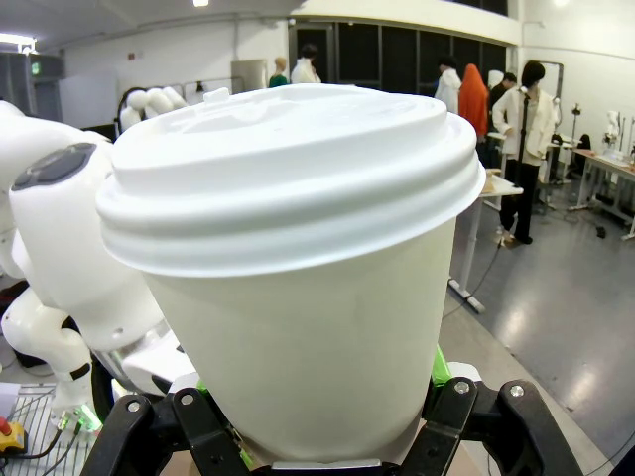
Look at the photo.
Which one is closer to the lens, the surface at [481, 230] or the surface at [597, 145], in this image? the surface at [481, 230]
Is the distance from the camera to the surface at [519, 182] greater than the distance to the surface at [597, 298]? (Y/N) Y
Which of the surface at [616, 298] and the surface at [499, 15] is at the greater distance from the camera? the surface at [499, 15]
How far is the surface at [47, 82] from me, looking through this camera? 3.99 m
